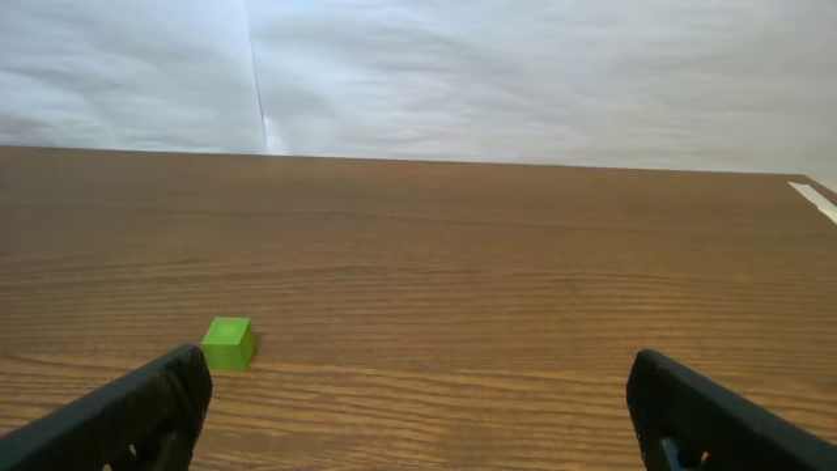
the green cube depth from viewpoint	296 millimetres
the green cube L/R	Left
